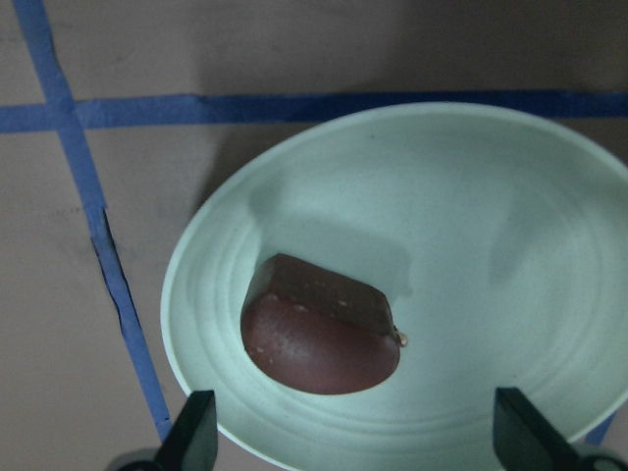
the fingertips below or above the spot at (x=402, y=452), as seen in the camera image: Above.
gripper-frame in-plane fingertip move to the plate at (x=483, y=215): Right: 5.2 cm, then up: 6.4 cm.
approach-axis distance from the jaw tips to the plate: 2.2 cm.
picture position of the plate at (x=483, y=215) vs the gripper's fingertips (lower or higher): Higher.
